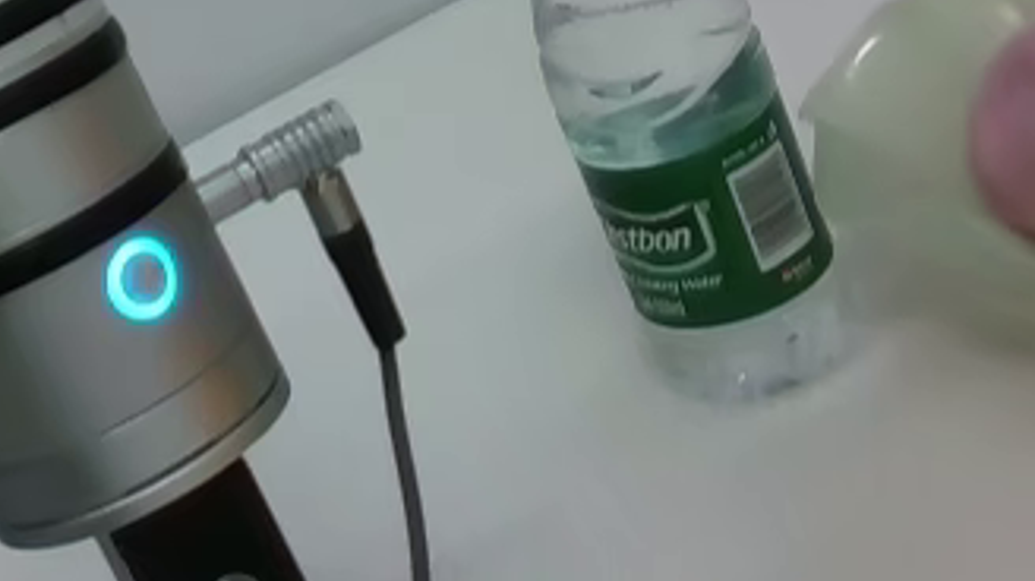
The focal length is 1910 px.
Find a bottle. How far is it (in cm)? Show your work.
Pixel: (654, 64)
Edge pixels: (564, 133), (765, 56)
Size in pixels = √((765 − 564)² + (133 − 56)²) = 215 px
Actual size ≈ 5.7 cm
Depth = focal length × actual size ÷ size in pixels = 1910 × 5.7 ÷ 215 = 50.6 cm
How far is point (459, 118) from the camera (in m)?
0.833
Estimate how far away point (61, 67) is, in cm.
32.5
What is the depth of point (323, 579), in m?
0.554
